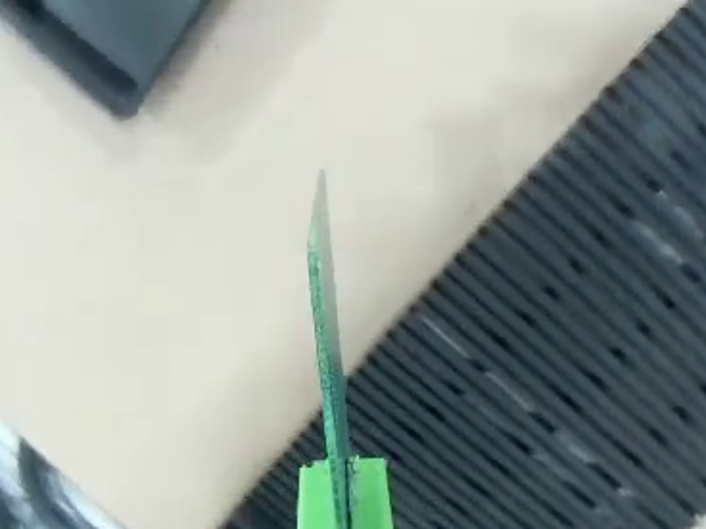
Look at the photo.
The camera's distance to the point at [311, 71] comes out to 31.2 cm.
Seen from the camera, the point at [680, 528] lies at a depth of 30.0 cm.
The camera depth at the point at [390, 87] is 30.6 cm.
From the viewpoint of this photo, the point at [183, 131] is 33.5 cm away.
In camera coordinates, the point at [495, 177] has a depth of 30.4 cm.
